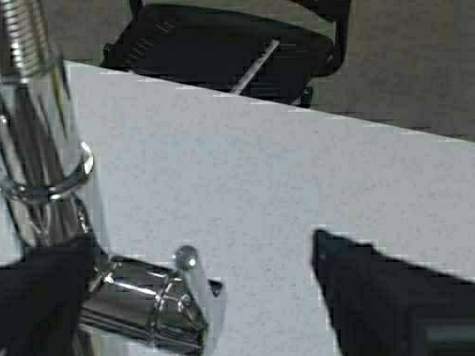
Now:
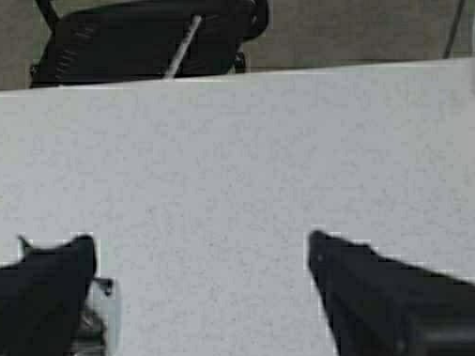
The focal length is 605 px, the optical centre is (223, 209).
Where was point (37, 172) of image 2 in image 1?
[112, 154]
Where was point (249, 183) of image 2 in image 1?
[315, 221]
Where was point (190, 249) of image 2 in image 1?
[247, 269]
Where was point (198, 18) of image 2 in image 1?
[275, 42]
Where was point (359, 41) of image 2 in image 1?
[415, 105]
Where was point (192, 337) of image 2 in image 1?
[234, 355]
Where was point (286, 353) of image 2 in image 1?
out of view
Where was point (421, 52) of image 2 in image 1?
[473, 131]
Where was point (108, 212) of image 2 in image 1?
[174, 212]
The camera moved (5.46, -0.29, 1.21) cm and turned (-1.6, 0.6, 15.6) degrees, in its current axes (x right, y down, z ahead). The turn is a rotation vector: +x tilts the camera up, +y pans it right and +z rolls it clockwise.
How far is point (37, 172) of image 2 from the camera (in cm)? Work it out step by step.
Match in image 1: (112, 154)
Lens distortion: small
Corrected for the turn = (112, 154) rotated by (1.6, -0.6, -15.6) degrees = (92, 170)
Parallax in x = 92 - 37 = 55 px
Pixels from centre = 92 - 223 = -131 px
Depth = (focal length × move right - pixels from centre × move ahead) / parallax = (605 × 5.46 - (-131) × 1.21) / 55 = (3303.3 - (-158.51)) / 55 = 3461.81 / 55 = 62.9 cm
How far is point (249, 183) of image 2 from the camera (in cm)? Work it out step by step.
Match in image 1: (315, 221)
Lens distortion: small
Corrected for the turn = (315, 221) rotated by (1.6, -0.6, -15.6) degrees = (306, 180)
Parallax in x = 306 - 249 = 57 px
Pixels from centre = 306 - 223 = 83 px
Depth = (focal length × move right - pixels from centre × move ahead) / parallax = (605 × 5.46 - 83 × 1.21) / 57 = (3303.3 - 100.43) / 57 = 3202.87 / 57 = 56.2 cm
